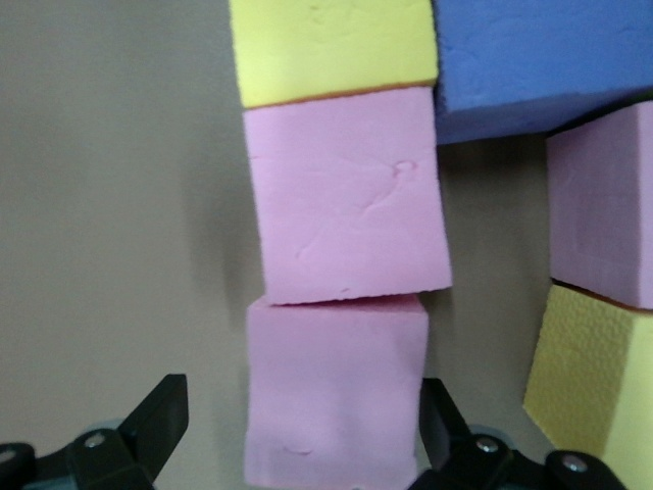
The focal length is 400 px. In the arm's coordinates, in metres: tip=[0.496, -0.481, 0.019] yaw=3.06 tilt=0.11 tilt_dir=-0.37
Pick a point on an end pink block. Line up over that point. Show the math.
End pink block: at (335, 388)
Going straight down, the gripper lands at: (304, 398)
Gap right in the image ≈ 0.016 m
Gap up in the image ≈ 0.019 m
Image right, in the arm's axes = (cos(yaw), sin(yaw)) = (cos(3.06), sin(3.06)) = (-0.997, 0.082)
Image up, in the arm's axes = (-sin(yaw), cos(yaw)) = (-0.082, -0.997)
Move = gap right × image right + gap up × image up = 0.016 × (-0.997, 0.082) + 0.019 × (-0.082, -0.997) = (-0.018, -0.018) m
New position = tip + move = (0.496, -0.481) + (-0.018, -0.018) = (0.478, -0.499) m
Distance to move = √((-0.018)² + (-0.018)²) = 0.025 m
Lined up already (within 0.02 m)? 0.025 ≥ 0.02, so no
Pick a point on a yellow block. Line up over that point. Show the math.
Yellow block: at (331, 46)
Going straight down, the gripper lands at: (304, 398)
Gap right in the image ≈ 0.018 m
Gap up in the image ≈ 0.125 m
Image right, in the arm's axes = (cos(yaw), sin(yaw)) = (cos(3.06), sin(3.06)) = (-0.997, 0.082)
Image up, in the arm's axes = (-sin(yaw), cos(yaw)) = (-0.082, -0.997)
Move = gap right × image right + gap up × image up = 0.018 × (-0.997, 0.082) + 0.125 × (-0.082, -0.997) = (-0.028, -0.123) m
New position = tip + move = (0.496, -0.481) + (-0.028, -0.123) = (0.468, -0.604) m
Distance to move = √((-0.028)² + (-0.123)²) = 0.126 m
Lined up already (within 0.02 m)? 0.126 ≥ 0.02, so no
